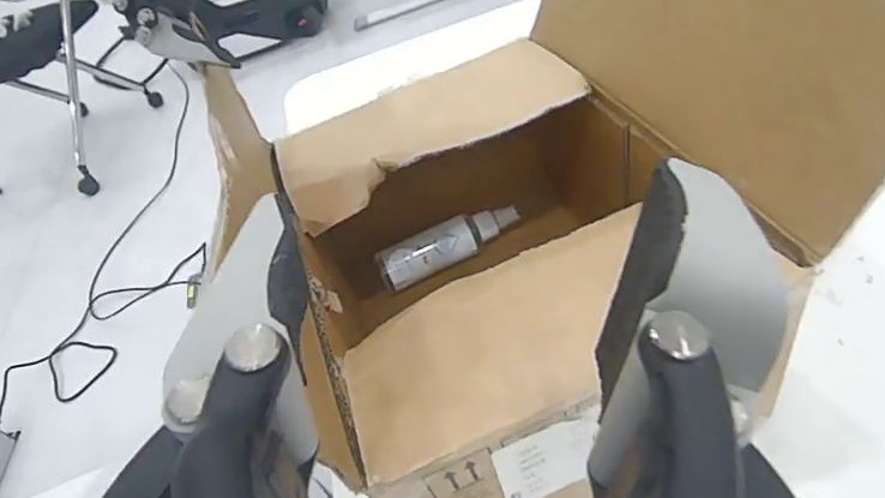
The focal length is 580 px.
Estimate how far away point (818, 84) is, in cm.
26.8
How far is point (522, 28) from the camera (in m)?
0.826
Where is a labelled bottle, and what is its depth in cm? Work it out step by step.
Pixel: (455, 240)
Edges: (382, 275), (516, 209)
Span in the image = √((516 − 382)² + (275 − 209)²) = 149 px
Real span ≈ 13.7 cm
Distance = focal length × real span / span in the image = 580 × 13.7 / 149 = 53.3 cm
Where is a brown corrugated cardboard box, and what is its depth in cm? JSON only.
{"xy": [758, 65], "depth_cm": 29.8}
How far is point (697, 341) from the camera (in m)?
0.083
